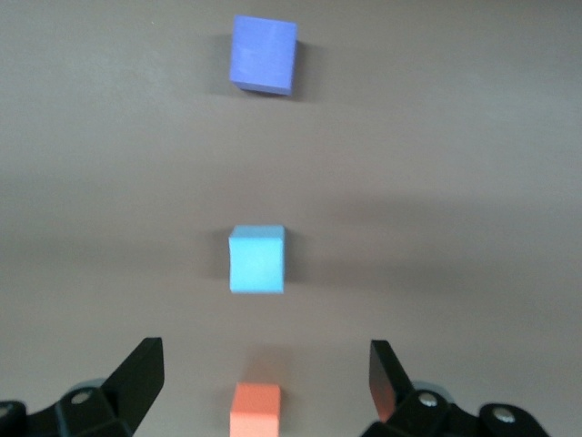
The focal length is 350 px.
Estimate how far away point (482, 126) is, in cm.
41.3
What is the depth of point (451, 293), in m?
0.46
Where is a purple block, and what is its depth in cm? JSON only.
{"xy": [264, 55], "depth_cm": 34.1}
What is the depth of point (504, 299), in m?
0.47
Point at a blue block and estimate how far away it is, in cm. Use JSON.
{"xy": [258, 259], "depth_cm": 37.6}
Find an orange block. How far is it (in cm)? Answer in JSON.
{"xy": [256, 411], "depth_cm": 45.0}
